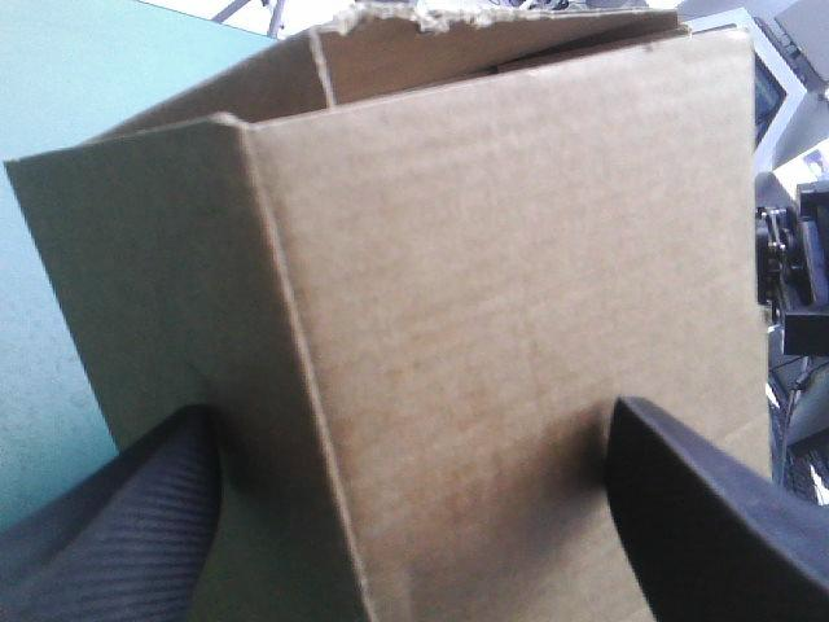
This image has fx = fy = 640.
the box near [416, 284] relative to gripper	1 mm to the left, then 36 mm up, then 10 mm back
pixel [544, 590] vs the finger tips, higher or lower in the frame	lower
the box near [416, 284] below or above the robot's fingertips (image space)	above
